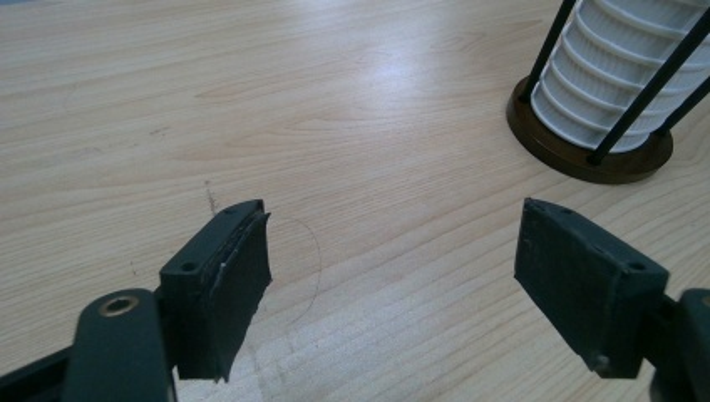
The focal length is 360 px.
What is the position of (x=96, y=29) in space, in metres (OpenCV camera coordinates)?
(-0.214, -0.142, 0.298)

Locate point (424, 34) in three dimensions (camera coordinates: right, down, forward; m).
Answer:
(0.061, -0.148, 0.320)

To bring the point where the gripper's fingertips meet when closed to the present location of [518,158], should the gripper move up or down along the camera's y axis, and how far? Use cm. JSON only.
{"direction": "up", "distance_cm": 3.6}

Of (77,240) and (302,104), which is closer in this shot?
(77,240)

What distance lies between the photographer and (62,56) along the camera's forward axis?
0.897 feet

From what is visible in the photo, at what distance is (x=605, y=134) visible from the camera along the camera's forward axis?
0.22 m

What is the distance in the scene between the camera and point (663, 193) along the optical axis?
0.746ft

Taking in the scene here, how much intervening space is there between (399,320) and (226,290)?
114 mm

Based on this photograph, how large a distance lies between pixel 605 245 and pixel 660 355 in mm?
21

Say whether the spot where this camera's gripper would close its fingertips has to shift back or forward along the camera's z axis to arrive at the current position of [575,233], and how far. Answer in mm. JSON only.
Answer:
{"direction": "back", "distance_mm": 36}

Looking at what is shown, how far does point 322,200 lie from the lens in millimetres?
208

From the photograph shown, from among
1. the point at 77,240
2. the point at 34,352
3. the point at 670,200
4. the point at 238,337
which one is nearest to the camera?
the point at 238,337

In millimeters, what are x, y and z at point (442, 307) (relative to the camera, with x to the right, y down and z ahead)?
(42, 51, 175)

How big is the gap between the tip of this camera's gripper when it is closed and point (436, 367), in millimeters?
84

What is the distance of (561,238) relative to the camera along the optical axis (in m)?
0.08

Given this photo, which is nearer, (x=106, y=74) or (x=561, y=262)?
(x=561, y=262)

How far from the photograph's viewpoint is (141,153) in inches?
8.70

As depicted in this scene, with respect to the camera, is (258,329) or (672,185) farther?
(672,185)

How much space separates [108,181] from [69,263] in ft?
0.17

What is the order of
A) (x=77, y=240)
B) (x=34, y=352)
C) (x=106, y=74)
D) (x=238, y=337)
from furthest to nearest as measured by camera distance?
(x=106, y=74) → (x=77, y=240) → (x=34, y=352) → (x=238, y=337)

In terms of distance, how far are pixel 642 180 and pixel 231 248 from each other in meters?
0.26

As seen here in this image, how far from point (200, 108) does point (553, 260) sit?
9.33 inches

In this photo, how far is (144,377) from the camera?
1.91 inches

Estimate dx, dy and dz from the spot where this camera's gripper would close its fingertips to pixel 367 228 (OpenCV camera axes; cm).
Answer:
(-0.3, 0.8, 8.5)

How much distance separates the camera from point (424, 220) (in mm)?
205

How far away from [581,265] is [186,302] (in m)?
0.08

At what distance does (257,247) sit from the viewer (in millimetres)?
92
